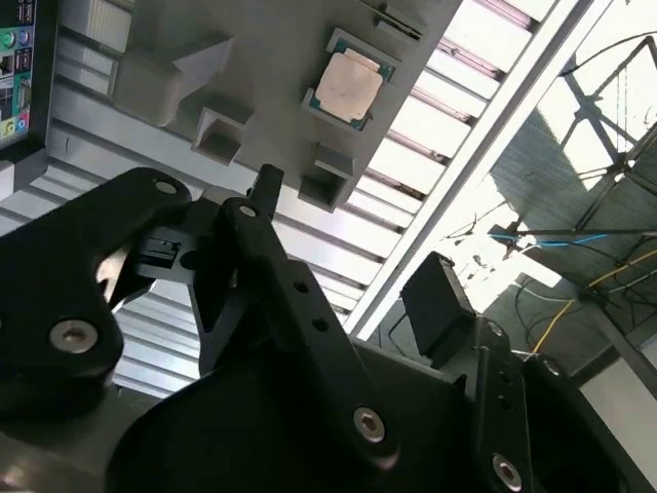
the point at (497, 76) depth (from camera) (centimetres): 32.7
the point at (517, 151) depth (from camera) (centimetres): 119.6
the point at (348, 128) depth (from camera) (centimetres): 33.3
